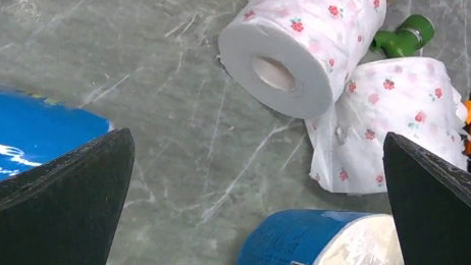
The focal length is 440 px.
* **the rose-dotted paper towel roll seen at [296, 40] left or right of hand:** right
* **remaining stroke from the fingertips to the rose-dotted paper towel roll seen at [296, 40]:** 15.5 cm
